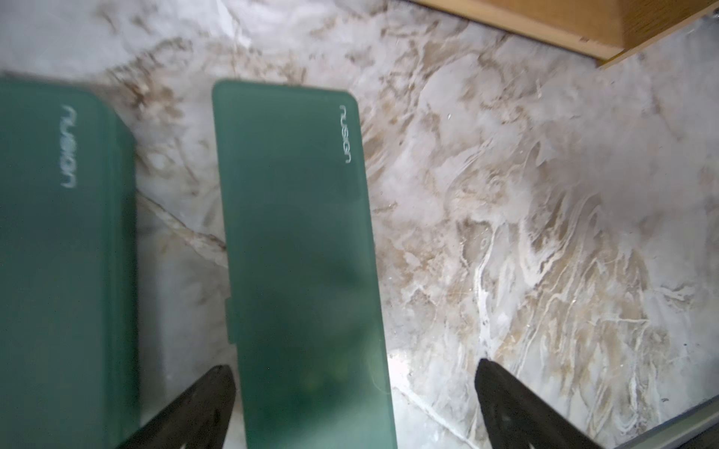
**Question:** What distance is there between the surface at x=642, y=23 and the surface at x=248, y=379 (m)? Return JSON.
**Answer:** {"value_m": 0.399}

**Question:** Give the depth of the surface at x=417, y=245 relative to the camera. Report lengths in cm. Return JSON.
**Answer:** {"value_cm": 16.8}

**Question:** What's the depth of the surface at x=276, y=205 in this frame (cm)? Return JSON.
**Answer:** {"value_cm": 11.2}

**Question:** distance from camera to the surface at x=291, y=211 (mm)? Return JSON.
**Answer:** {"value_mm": 115}

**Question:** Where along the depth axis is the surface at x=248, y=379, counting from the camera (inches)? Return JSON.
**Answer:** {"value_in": 4.1}

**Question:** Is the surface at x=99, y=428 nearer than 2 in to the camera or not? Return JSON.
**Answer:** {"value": false}

